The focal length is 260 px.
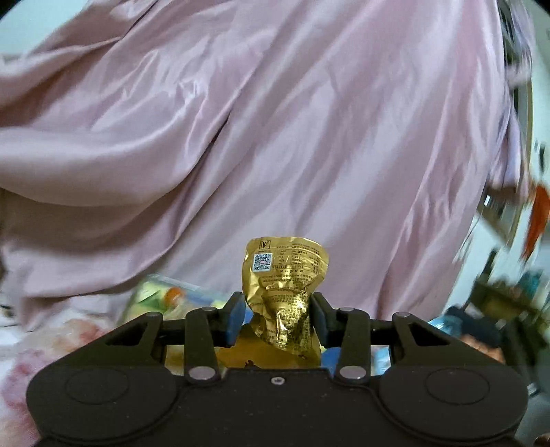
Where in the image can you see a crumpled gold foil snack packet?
(284, 295)

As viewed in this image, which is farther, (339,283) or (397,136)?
(339,283)

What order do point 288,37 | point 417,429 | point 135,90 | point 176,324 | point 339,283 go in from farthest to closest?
1. point 339,283
2. point 288,37
3. point 135,90
4. point 176,324
5. point 417,429

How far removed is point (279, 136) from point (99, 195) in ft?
1.112

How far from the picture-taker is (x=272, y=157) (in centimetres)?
45.0

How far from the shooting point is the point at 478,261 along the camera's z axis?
893mm

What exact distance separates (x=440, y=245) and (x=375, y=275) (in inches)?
8.15

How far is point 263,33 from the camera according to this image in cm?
36.5

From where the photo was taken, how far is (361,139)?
45.8cm

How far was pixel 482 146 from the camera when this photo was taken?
0.556 metres

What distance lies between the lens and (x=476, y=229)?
0.825 metres

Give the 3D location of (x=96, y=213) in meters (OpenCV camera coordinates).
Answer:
(-0.207, -0.028, 0.240)

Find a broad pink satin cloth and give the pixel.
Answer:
(275, 120)

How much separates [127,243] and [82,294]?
9.6 cm

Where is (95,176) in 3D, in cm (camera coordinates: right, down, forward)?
(-16.1, -5.3, 18.1)

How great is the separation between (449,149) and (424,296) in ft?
1.464

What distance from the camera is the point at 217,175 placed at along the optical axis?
332 mm

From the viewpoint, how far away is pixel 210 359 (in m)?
0.066

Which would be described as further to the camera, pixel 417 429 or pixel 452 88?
pixel 452 88
